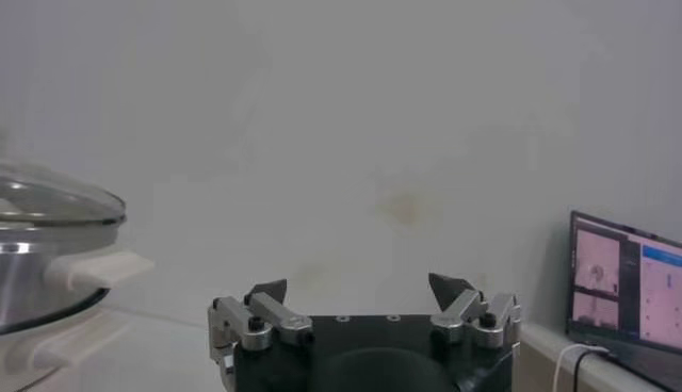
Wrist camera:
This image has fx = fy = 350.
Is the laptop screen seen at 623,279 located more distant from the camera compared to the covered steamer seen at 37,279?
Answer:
Yes
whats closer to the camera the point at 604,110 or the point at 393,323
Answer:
The point at 393,323
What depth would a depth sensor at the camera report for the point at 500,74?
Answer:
~771 mm
